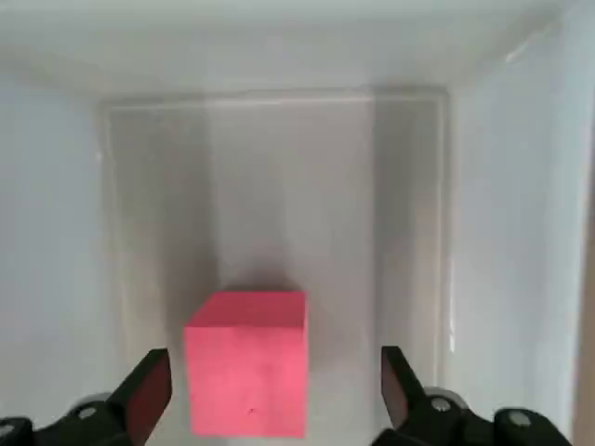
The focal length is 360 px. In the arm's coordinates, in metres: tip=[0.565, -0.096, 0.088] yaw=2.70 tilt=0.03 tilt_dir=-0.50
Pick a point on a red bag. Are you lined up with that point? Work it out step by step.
Red bag: pixel (248, 360)
Spot straight below the gripper: (281, 336)
Error right in the picture ≈ -0.016 m
Error up in the picture ≈ -0.012 m
Picture right, in the arm's axes = (cos(yaw), sin(yaw)) = (cos(2.70), sin(2.70)) = (-0.904, 0.427)
Picture up, in the arm's axes = (-sin(yaw), cos(yaw)) = (-0.427, -0.904)
Move = error right * picture right + error up * picture up = -0.016 * (-0.904, 0.427) + (-0.012) * (-0.427, -0.904) = (0.020, 0.004) m
Target = tip + move = (0.565, -0.096) + (0.020, 0.004) = (0.585, -0.092) m
Distance to move = sqrt(0.020^2 + 0.004^2) = 0.02040 m
Lined up (within 0.02 m)? 0.02040 >= 0.02, so no
